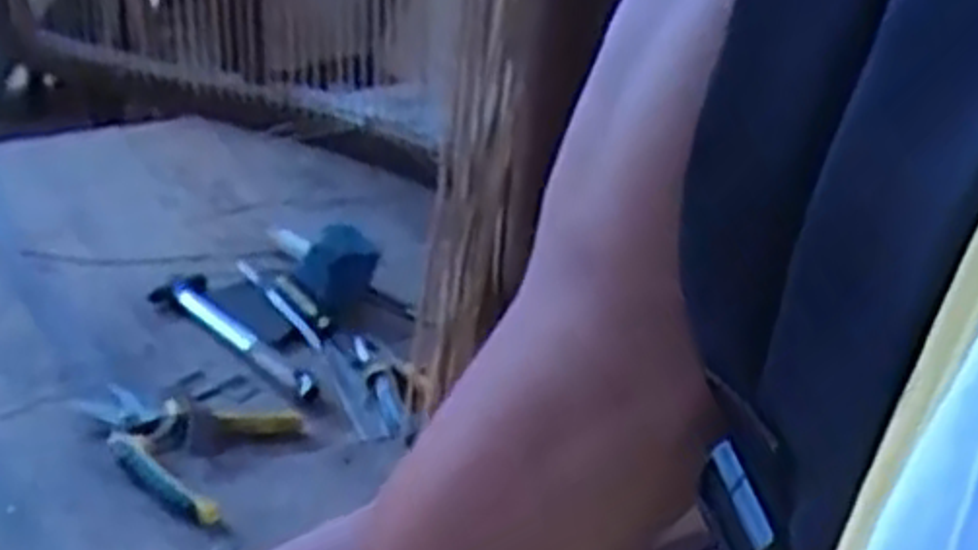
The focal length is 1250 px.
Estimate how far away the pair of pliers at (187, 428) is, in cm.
95.3
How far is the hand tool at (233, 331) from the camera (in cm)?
105.4
